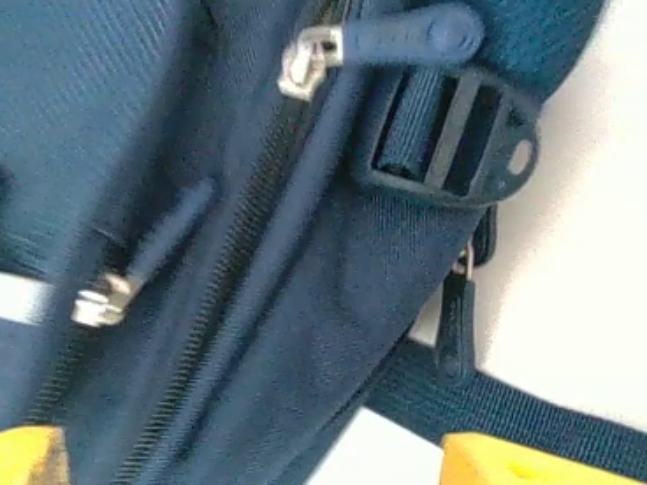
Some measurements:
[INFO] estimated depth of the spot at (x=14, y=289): 13.4 centimeters
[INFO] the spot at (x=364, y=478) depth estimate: 20.4 centimeters
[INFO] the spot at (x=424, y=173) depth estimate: 14.1 centimeters
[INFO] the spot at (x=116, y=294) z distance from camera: 13.8 centimeters
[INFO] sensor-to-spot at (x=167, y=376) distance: 14.2 centimeters
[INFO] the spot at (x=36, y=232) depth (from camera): 13.7 centimeters
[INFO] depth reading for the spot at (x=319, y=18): 13.6 centimeters
